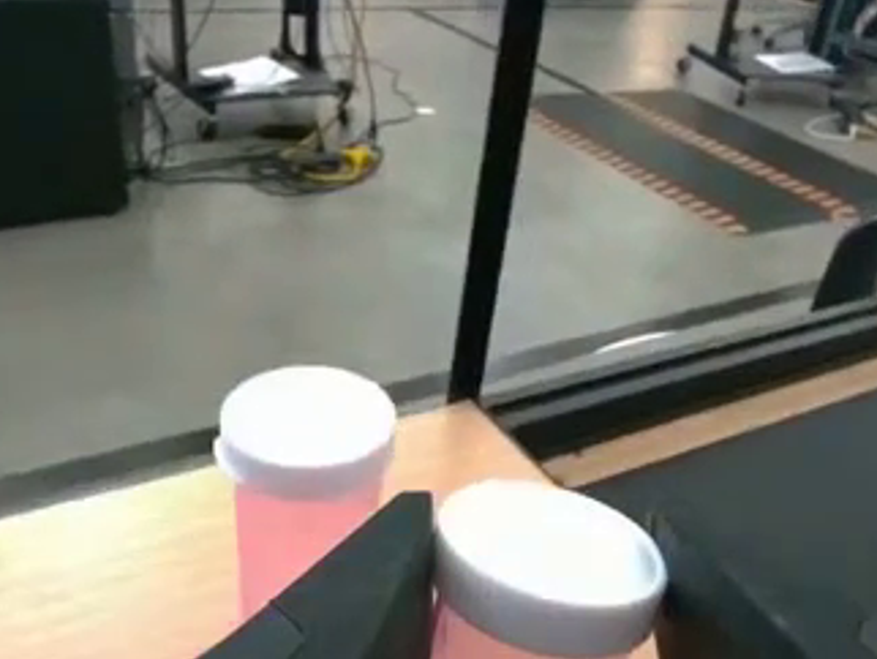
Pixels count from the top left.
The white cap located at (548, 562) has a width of 2.4 centimetres.
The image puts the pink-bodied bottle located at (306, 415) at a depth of 13.5 centimetres.
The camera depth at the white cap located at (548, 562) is 9.3 centimetres.
